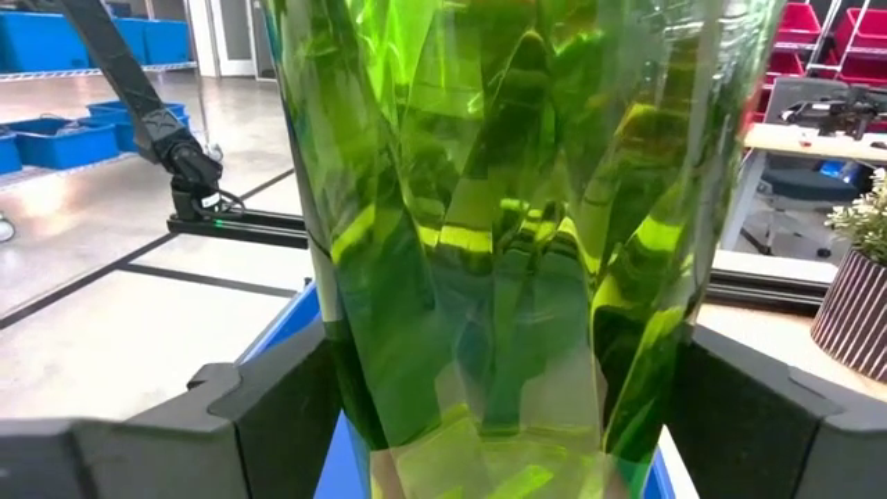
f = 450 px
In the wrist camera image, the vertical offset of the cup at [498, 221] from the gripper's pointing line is 1.4 inches up.
